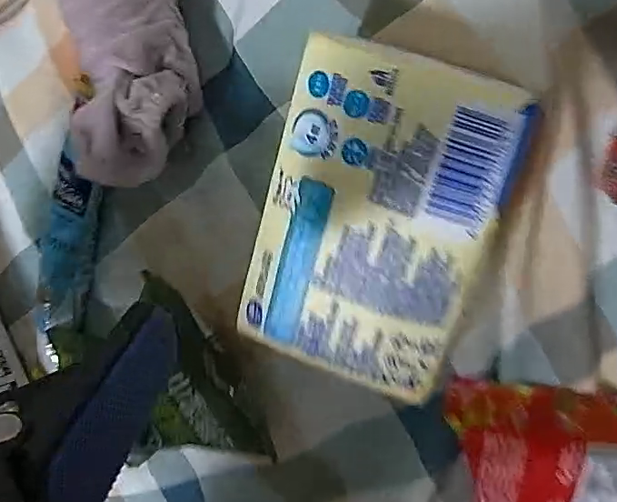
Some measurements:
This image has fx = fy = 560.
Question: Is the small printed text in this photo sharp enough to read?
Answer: No, it's blurry

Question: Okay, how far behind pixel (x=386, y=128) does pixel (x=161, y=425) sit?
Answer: roughly 5.0 centimeters

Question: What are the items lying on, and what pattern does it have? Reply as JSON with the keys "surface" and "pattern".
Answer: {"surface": "cloth", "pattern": "checked"}

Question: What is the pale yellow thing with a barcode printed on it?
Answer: A box

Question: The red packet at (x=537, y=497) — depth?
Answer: roughly 17.2 centimeters

